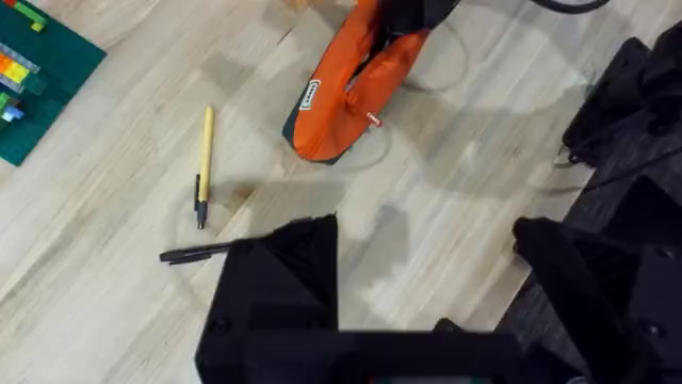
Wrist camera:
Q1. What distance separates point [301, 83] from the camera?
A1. Around 48.9 cm.

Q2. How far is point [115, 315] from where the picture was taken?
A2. Roughly 43.6 cm from the viewpoint.

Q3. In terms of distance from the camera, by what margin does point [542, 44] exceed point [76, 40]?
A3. My estimate is 10.8 cm.

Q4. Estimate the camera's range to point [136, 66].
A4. It's 45.7 cm away.

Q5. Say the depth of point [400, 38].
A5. I'd say 42.5 cm.

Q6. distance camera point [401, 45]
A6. The depth is 42.4 cm.

